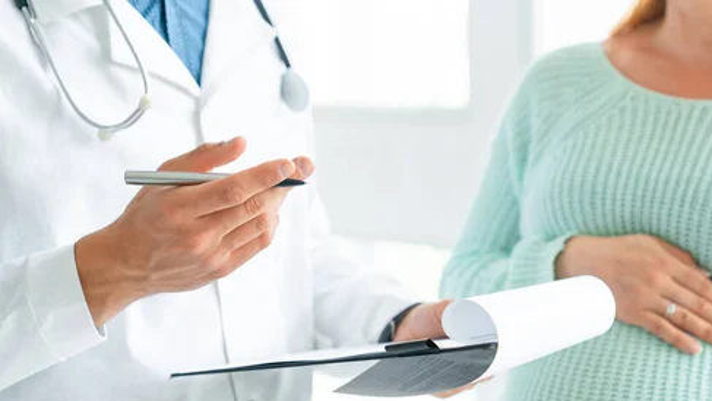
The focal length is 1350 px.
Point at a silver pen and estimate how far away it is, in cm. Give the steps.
Pixel: (187, 179)
Edge pixels: (125, 177), (306, 183)
Apparent size = √((306 − 125)² + (183 − 177)²) = 181 px
Actual size ≈ 13.7 cm
Depth = focal length × actual size ÷ apparent size = 1350 × 13.7 ÷ 181 = 102.2 cm
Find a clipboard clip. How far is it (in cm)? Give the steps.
Pixel: (411, 346)
Edge pixels: (383, 347), (437, 346)
Apparent size = √((437 − 383)² + (347 − 346)²) = 54 px
Actual size ≈ 4.4 cm
Depth = focal length × actual size ÷ apparent size = 1350 × 4.4 ÷ 54 = 110.0 cm
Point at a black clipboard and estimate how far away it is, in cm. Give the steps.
Pixel: (353, 357)
Edge pixels: (171, 375), (496, 343)
Apparent size = √((496 − 171)² + (375 − 343)²) = 327 px
Actual size ≈ 25.9 cm
Depth = focal length × actual size ÷ apparent size = 1350 × 25.9 ÷ 327 = 106.9 cm
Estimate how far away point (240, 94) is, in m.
1.283
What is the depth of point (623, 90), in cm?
151.7
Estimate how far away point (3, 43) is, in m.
1.146
